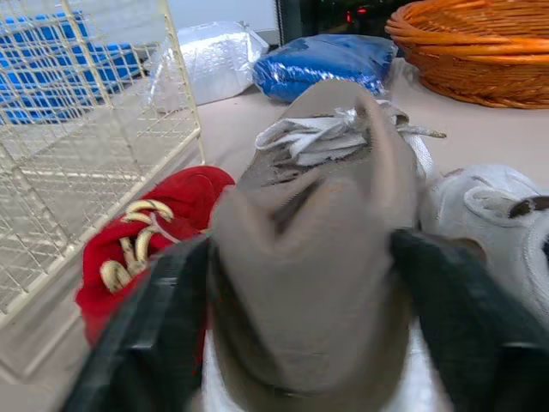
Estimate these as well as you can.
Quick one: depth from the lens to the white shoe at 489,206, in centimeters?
It's roughly 13.9 centimeters from the lens.
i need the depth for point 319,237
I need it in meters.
Looks like 0.082 meters.
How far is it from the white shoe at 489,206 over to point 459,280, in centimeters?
8.9 centimeters
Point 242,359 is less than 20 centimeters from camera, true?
yes
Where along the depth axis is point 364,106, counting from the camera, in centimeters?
I'd estimate 13.7 centimeters.
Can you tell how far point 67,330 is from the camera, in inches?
Point 67,330 sits about 7.5 inches away.
